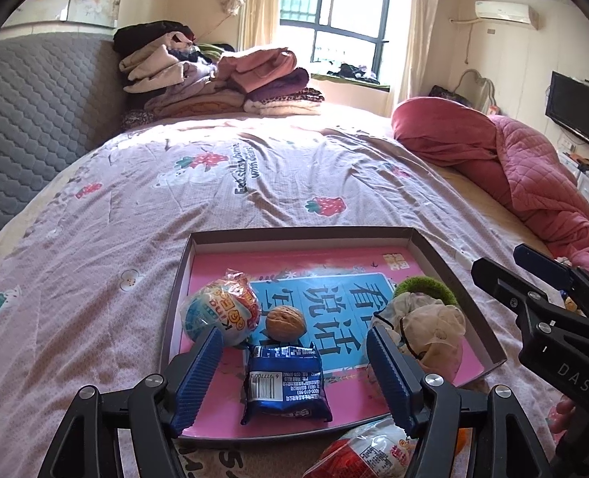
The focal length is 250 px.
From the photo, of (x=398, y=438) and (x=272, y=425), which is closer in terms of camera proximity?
(x=398, y=438)

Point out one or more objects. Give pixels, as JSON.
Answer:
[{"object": "wall TV", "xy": [582, 113]}]

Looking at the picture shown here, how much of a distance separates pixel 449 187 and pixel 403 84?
2530 mm

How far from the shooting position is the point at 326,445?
0.448ft

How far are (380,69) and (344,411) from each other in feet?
12.615

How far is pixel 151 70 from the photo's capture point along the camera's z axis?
32.82 inches

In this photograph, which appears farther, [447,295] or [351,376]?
[447,295]

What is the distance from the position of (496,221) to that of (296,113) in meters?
0.938

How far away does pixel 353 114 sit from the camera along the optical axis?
1264mm

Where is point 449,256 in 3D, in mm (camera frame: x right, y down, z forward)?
(243, 22, 344)

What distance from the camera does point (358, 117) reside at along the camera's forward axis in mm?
1187

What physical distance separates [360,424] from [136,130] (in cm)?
108.0

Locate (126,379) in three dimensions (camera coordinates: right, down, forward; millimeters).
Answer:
(-147, 117, 157)

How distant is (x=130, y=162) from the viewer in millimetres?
504

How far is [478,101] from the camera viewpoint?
242.7 cm

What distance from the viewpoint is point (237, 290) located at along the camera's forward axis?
195 millimetres

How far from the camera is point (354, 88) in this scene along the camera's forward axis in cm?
246.0

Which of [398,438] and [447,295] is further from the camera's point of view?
[447,295]
